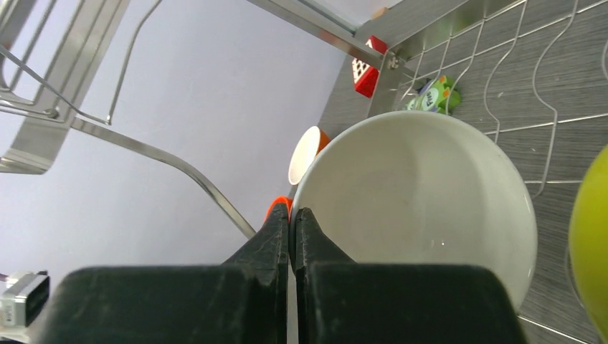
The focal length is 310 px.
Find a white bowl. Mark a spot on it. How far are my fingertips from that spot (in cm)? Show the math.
Where the fingertips would meet: pixel (293, 213), depth ~ 14.9 cm
White bowl: pixel (422, 186), depth ~ 16.0 cm
Forward = object depth - fingertip depth = 16.0 - 14.9 = 1.1 cm
Right of the fingertips ~ 6.6 cm
Down from the fingertips ~ -1.2 cm
Straight-line distance = sqrt(forward**2 + right**2 + down**2) = sqrt(1.1**2 + 6.6**2 + (-1.2)**2) = 6.8 cm
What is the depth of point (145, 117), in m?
0.686
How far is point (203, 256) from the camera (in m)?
0.780
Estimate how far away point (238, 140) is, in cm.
75.7
